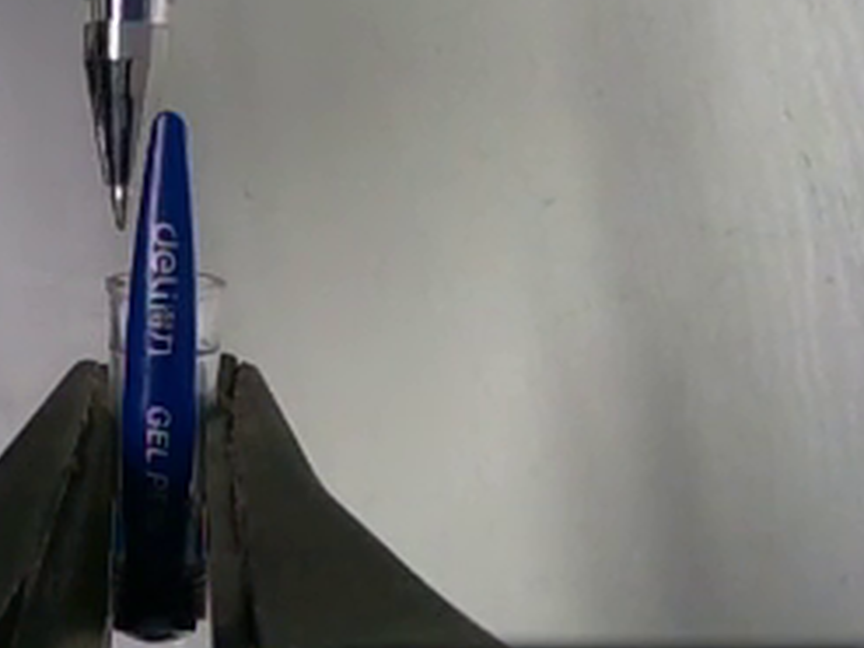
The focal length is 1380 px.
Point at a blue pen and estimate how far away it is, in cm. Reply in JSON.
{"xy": [162, 415], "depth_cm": 11.9}
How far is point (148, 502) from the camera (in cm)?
12.1
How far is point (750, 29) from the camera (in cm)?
31.2
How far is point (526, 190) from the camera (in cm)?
35.1
